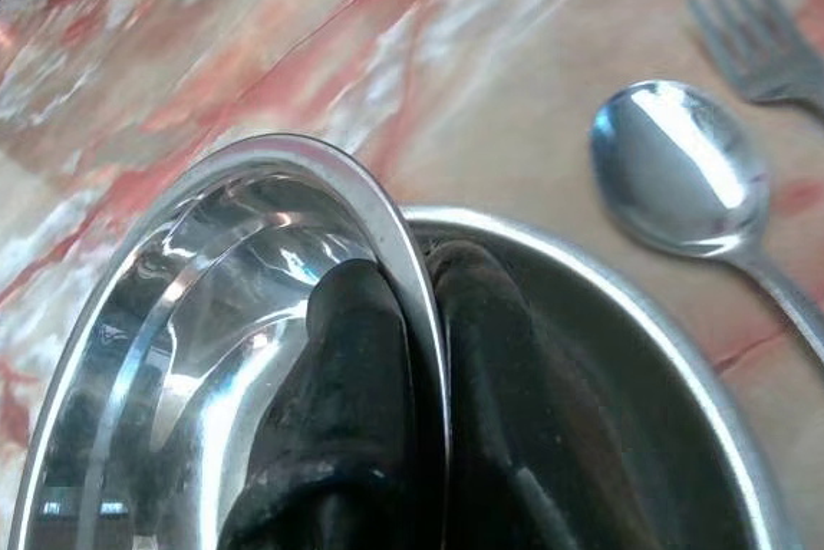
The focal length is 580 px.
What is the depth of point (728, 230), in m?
0.14
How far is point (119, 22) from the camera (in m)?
0.46
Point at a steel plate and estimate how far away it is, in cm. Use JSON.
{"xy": [679, 409], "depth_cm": 12.2}
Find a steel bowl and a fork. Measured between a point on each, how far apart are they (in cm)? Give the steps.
Steel bowl: pixel (204, 381), depth ≈ 16.5 cm
Fork: pixel (773, 45), depth ≈ 16.4 cm
Difference in the image plane ≈ 18.7 cm
Depth difference = 16.5 − 16.4 = 0.1 cm
Distance = √(difference in the image plane² + depth difference²) = √(18.7² + 0.1²) = 18.7 cm
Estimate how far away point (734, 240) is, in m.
0.14
